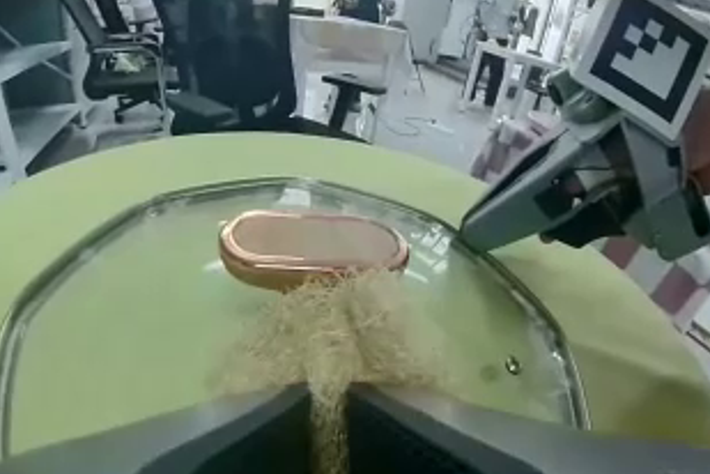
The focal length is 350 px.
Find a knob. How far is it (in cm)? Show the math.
Location: (311, 247)
Opposite edges: (219, 250), (407, 250)
Apparent span = 407 − 219 = 188 px
Physical span ≈ 7.3 cm
Distance from the camera = focal length × physical span ÷ apparent span = 350 × 7.3 ÷ 188 = 13.6 cm
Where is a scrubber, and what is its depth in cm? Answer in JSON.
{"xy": [327, 330], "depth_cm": 12.0}
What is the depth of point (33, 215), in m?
0.226
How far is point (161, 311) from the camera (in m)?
0.177
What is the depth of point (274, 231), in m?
0.134
